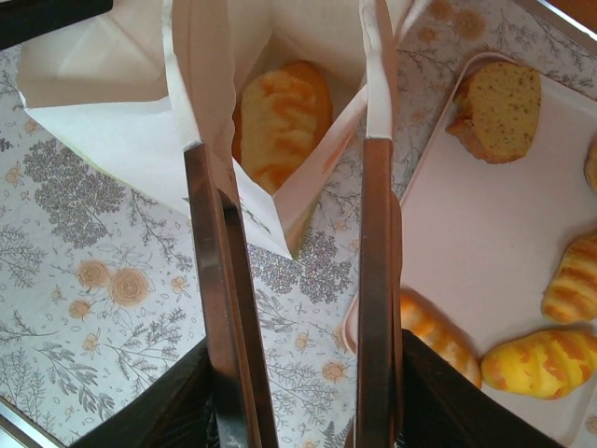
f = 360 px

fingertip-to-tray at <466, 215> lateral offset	0.183 m to the right.
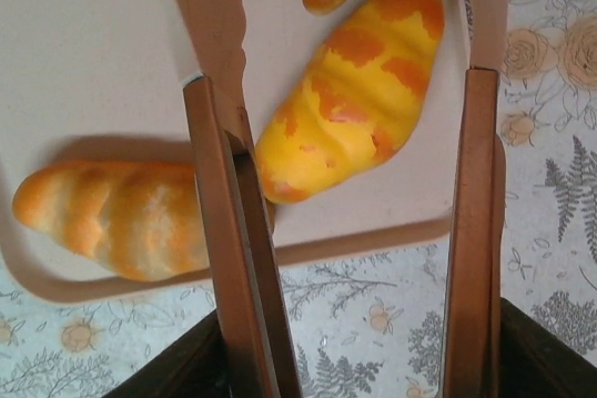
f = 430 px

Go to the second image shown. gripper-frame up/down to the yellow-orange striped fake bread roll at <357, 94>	0.017 m up.
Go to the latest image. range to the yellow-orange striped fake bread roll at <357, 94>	0.193 m.
